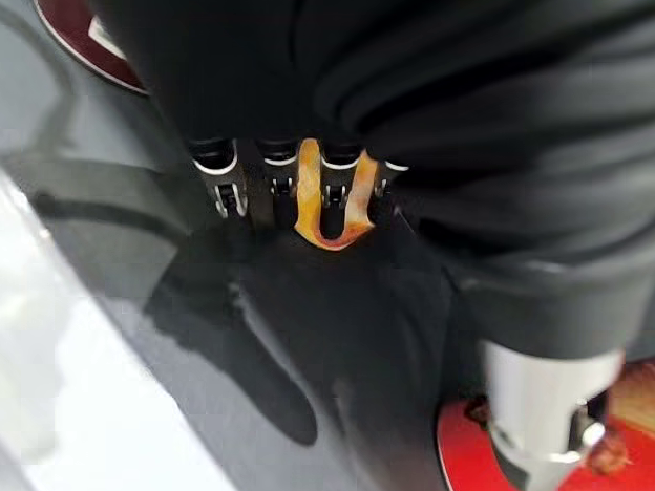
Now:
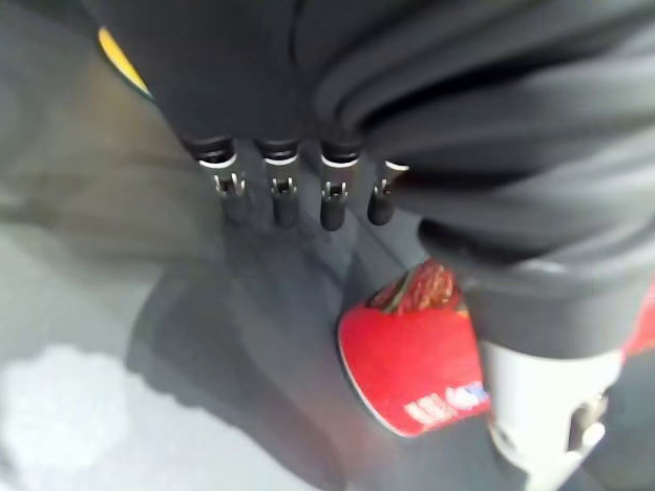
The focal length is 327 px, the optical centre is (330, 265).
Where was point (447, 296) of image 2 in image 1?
hidden
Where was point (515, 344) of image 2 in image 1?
on the gripper
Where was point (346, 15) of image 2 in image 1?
on the gripper
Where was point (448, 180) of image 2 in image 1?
on the gripper
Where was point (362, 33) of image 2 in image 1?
on the gripper
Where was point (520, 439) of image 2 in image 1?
on the gripper
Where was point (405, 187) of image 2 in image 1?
on the gripper
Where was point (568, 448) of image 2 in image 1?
on the gripper
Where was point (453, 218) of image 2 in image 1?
on the gripper
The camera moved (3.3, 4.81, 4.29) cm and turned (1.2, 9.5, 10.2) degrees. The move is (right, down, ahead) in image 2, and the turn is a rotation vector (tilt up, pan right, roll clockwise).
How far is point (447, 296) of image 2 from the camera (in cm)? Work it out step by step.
In image 1: hidden, so can't triangulate
Depth ≈ 12.0 cm
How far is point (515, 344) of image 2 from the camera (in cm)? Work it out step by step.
In image 1: it moves with the camera, so can't triangulate
Depth ≈ 6.8 cm
